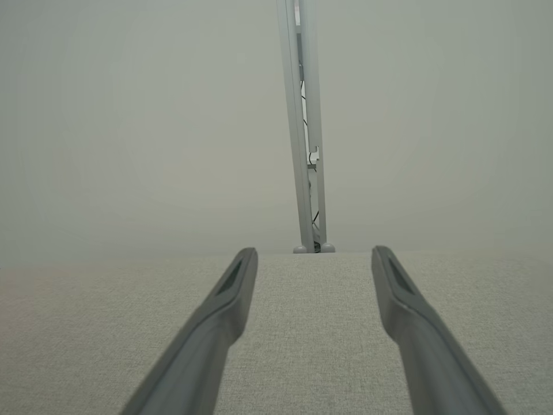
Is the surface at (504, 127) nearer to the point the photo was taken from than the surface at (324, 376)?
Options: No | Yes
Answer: No
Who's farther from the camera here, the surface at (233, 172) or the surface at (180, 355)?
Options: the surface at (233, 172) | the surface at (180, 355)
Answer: the surface at (233, 172)
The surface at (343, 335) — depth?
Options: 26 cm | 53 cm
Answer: 26 cm
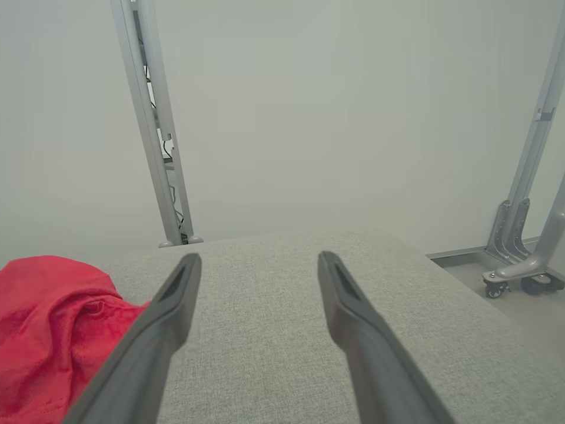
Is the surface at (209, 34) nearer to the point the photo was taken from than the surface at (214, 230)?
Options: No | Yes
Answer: Yes
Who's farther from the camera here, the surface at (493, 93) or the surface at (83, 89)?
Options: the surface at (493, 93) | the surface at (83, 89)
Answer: the surface at (493, 93)
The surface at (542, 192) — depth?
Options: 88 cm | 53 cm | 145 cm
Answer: 88 cm
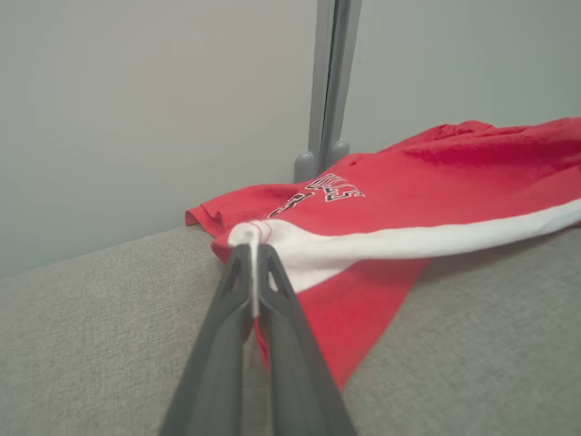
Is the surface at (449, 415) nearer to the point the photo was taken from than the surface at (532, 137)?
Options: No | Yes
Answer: Yes
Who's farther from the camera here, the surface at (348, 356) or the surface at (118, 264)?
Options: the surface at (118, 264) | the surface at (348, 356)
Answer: the surface at (118, 264)
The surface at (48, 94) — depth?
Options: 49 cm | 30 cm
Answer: 30 cm
